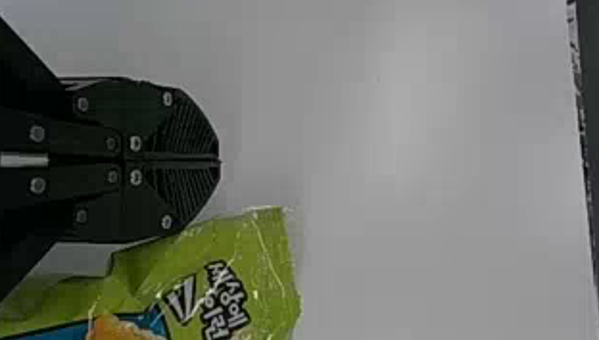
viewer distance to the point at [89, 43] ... 8.7 inches
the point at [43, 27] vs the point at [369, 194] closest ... The point at [43, 27]
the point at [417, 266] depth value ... 11.2 inches
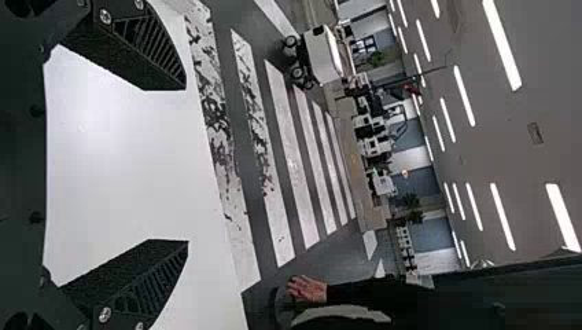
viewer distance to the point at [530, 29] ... 117.4 inches
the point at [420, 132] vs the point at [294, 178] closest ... The point at [294, 178]
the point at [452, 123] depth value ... 300.6 inches
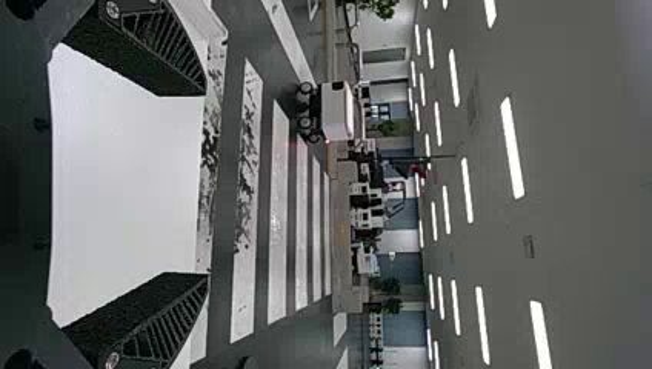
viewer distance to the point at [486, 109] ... 198.9 inches
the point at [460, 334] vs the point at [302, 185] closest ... The point at [302, 185]
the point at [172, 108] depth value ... 23.5 inches
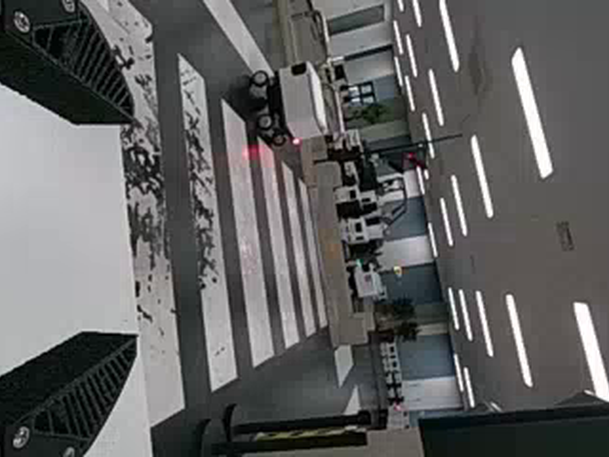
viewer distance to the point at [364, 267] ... 371.0 inches
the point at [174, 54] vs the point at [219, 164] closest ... The point at [174, 54]
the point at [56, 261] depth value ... 21.4 inches
